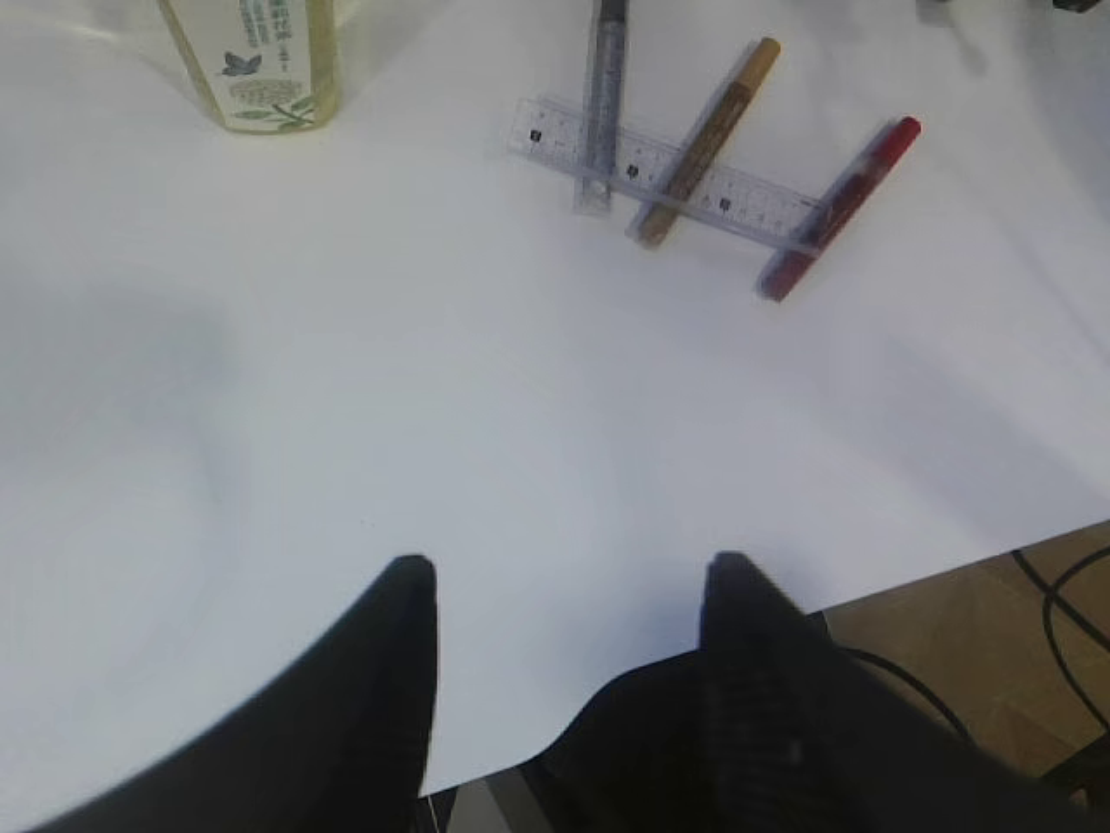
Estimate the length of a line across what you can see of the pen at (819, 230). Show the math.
Actual size ≈ 12.7 cm
Opposite edges: (766, 296), (911, 119)
Size in pixels = √((911 − 766)² + (296 − 119)²) = 229 px
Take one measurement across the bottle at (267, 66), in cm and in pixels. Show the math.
Actual size ≈ 5.7 cm
Opposite edges: (188, 66), (335, 66)
Size in pixels = 335 − 188 = 147 px
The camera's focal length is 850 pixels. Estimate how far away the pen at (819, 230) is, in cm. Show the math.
Distance = focal length × actual size ÷ size in pixels = 850 × 12.7 ÷ 229 = 47.1 cm
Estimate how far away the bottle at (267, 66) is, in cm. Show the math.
Distance = focal length × actual size ÷ size in pixels = 850 × 5.7 ÷ 147 = 33.0 cm
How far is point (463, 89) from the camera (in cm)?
41.6
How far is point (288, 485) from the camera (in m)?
0.382
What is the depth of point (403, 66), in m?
0.411
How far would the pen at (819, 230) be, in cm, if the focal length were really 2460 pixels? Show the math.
Distance = focal length × actual size ÷ size in pixels = 2460 × 12.7 ÷ 229 = 136.4 cm
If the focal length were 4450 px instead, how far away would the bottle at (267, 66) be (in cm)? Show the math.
Distance = focal length × actual size ÷ size in pixels = 4450 × 5.7 ÷ 147 = 172.6 cm
